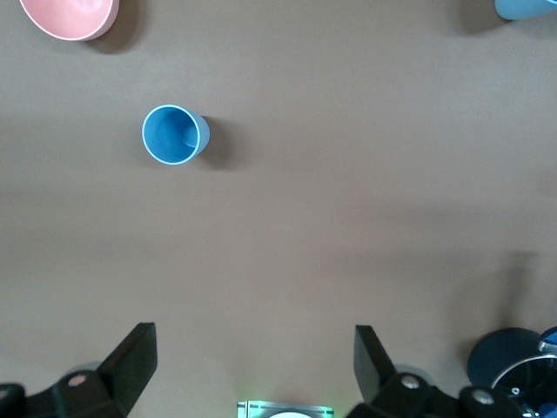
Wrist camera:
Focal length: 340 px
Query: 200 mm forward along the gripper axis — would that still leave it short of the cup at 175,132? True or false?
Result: True
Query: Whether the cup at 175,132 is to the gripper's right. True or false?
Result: False
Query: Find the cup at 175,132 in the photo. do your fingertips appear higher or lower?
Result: Lower
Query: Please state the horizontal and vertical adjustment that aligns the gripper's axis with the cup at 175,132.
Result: Left: 154 mm, then up: 139 mm
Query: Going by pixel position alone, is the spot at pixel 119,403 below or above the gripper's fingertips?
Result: Below
